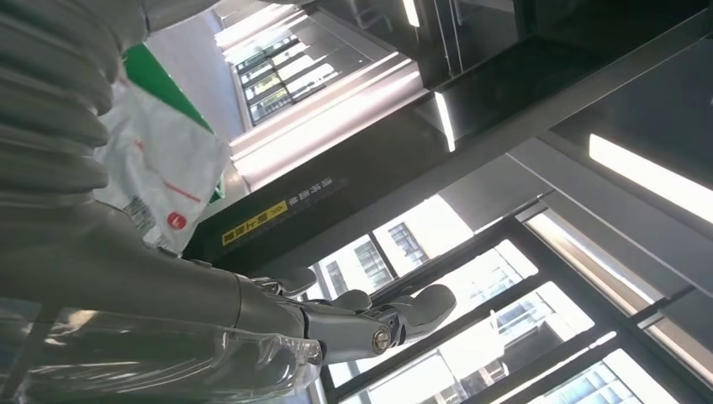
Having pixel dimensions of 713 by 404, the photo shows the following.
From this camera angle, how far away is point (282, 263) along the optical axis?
388mm
